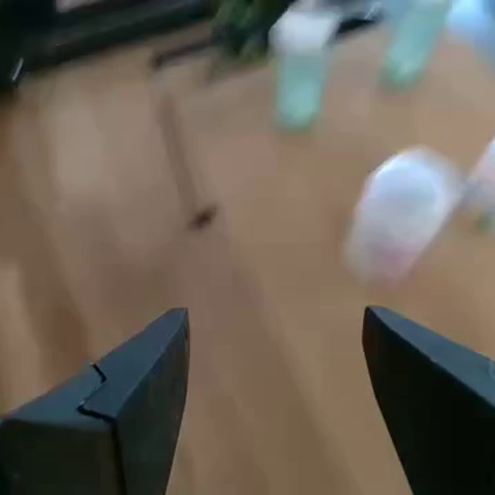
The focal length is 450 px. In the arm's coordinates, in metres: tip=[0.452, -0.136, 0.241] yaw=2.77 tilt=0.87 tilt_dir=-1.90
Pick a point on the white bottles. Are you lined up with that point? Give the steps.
White bottles: at (398, 211)
Going straight down, the gripper lands at: (272, 436)
Error right in the image: about 0.047 m
Error up in the image: about 0.059 m
Image right, in the arm's axes = (cos(yaw), sin(yaw)) = (cos(2.77), sin(2.77)) = (-0.932, 0.363)
Image up, in the arm's axes = (-sin(yaw), cos(yaw)) = (-0.363, -0.932)
Move = error right * image right + error up * image up = 0.047 * (-0.932, 0.363) + 0.059 * (-0.363, -0.932) = (-0.065, -0.038) m
New position = tip + move = (0.452, -0.136) + (-0.065, -0.038) = (0.387, -0.174) m
Distance to move = sqrt((-0.065)^2 + (-0.038)^2) = 0.075 m
Lined up (within 0.02 m)? 0.075 >= 0.02, so no
